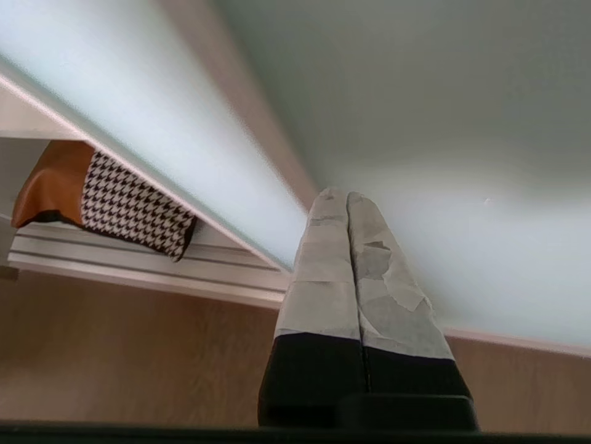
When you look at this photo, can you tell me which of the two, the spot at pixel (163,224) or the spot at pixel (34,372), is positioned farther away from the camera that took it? The spot at pixel (34,372).
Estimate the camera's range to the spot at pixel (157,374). The spot at pixel (157,374) sits about 86.9 cm away.
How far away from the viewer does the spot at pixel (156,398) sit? About 85.2 cm from the camera.
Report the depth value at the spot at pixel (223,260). It's roughly 83.7 cm from the lens.
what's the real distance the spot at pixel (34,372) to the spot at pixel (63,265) Around 26.4 cm.
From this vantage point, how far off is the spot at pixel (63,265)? It's 93.5 cm away.
